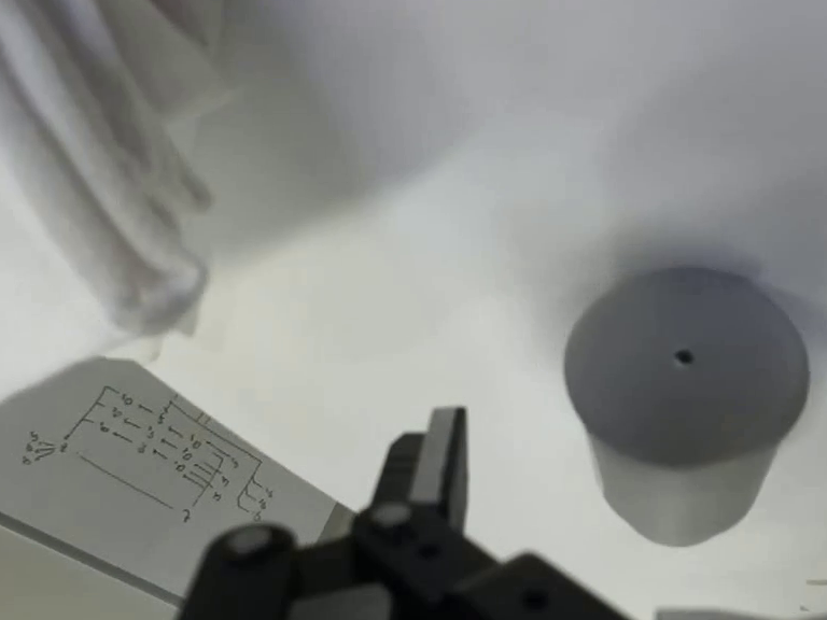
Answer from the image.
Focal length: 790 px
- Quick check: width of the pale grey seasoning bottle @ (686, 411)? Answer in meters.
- 0.04 m.
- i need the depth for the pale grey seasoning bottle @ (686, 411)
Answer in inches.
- 6 in.
